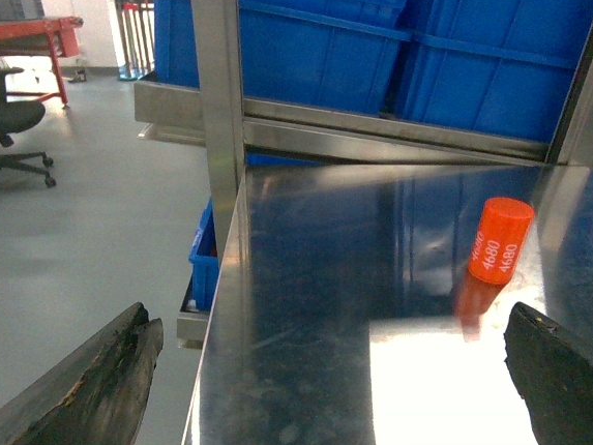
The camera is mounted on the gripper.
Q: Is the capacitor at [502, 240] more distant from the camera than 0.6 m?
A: no
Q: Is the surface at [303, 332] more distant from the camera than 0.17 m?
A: yes
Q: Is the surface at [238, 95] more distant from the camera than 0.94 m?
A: no
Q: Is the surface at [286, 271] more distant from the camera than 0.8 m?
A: no
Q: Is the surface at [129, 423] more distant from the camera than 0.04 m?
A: yes
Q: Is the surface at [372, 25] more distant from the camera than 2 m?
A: no
